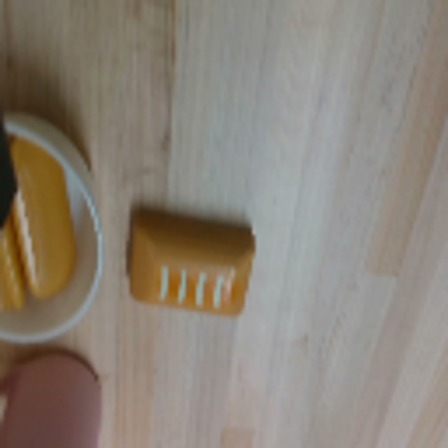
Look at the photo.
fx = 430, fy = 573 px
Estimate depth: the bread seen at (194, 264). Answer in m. It's 0.324 m away.
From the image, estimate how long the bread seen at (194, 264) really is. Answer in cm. About 8.9 cm.
